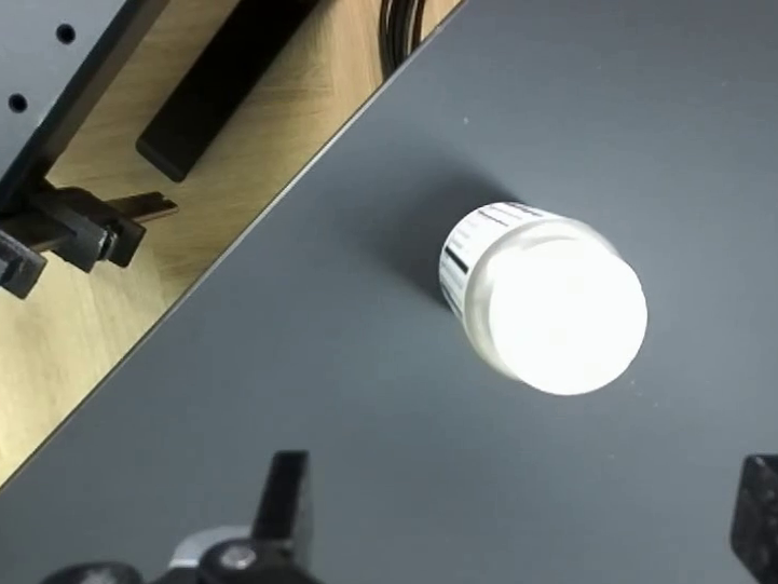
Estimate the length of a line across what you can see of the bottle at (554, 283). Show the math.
Real span: about 4.7 cm
Opposite edges: (481, 357), (601, 236)
Apparent span = sqrt((601 - 481)^2 + (357 - 236)^2) = 170 px
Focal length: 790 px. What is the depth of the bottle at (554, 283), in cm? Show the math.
Depth = focal length * real span / apparent span = 790 * 4.7 / 170 = 21.8 cm
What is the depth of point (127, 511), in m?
0.34
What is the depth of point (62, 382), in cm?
110.2
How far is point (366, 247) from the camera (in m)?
0.31
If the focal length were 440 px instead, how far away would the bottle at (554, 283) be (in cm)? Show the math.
Depth = focal length * real span / apparent span = 440 * 4.7 / 170 = 12.2 cm
